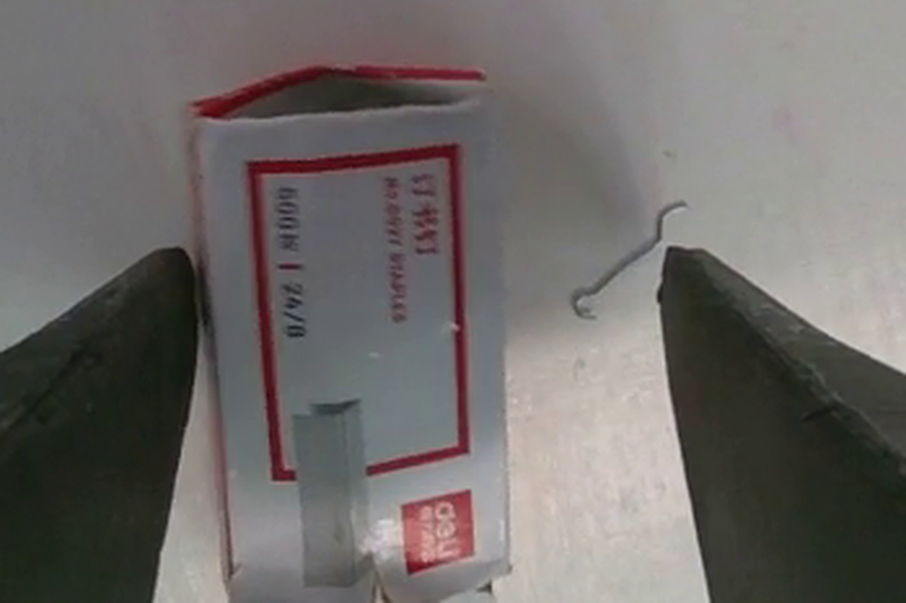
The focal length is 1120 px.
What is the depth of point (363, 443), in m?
0.14
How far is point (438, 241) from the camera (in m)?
0.14
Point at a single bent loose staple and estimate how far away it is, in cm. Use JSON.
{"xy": [630, 260], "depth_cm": 15.8}
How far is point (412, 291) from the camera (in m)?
0.14
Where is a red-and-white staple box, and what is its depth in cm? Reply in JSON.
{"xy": [348, 348], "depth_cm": 13.7}
